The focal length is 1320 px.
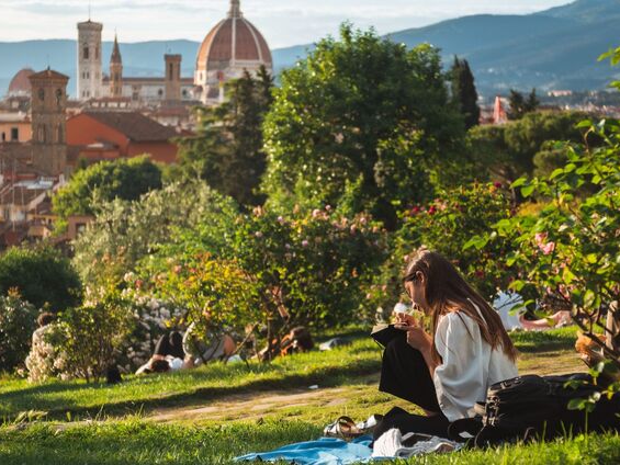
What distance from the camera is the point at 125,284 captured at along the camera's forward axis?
21.0 meters

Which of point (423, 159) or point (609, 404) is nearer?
point (609, 404)

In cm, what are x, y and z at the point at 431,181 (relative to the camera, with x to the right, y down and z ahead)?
(217, -91, 2349)

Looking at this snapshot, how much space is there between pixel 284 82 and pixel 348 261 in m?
11.9

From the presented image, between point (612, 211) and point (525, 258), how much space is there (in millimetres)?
603

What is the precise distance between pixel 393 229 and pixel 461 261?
12123 mm

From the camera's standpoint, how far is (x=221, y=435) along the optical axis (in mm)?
6659

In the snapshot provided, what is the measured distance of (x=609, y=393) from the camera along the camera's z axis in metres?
4.08

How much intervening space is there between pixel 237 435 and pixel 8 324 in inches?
483

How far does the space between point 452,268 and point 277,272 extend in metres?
7.12

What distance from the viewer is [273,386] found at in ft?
31.8

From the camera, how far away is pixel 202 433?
265 inches

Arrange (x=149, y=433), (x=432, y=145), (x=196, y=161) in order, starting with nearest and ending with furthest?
(x=149, y=433) < (x=432, y=145) < (x=196, y=161)

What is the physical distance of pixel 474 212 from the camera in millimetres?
12568

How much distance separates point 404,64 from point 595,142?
8.68 metres

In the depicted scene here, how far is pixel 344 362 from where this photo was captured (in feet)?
34.1

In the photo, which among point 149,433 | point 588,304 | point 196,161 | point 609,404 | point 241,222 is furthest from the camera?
point 196,161

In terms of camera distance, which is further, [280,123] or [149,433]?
[280,123]

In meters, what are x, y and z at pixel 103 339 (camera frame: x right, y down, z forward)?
(-1.90, 0.98, 12.13)

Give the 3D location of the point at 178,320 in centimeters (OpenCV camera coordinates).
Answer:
(-142, 95, 1420)

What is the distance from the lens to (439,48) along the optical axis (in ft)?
85.9

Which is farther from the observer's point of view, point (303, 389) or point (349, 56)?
point (349, 56)

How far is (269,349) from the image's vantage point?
41.8ft
